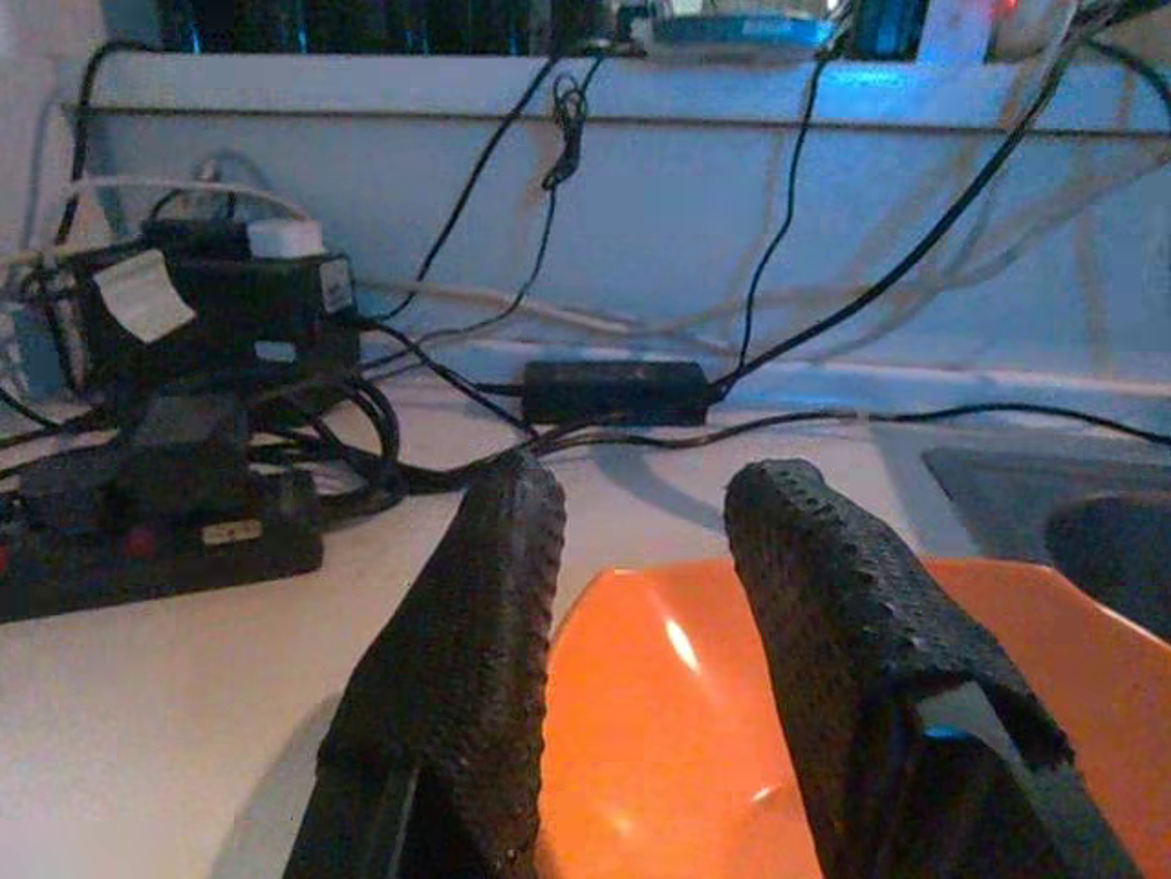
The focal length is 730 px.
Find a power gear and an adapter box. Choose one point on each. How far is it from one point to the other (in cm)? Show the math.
Power gear: pixel (136, 292), depth ≈ 44.7 cm
Adapter box: pixel (612, 389), depth ≈ 51.0 cm
Offset across the image ≈ 30.0 cm
Depth offset = 51.0 − 44.7 = 6.3 cm
Distance = √(offset across the image² + depth offset²) = √(30.0² + 6.3²) = 30.7 cm
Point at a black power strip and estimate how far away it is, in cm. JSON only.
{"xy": [156, 524], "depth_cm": 33.1}
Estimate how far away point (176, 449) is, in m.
0.305
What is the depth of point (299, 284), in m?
0.483
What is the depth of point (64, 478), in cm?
32.8
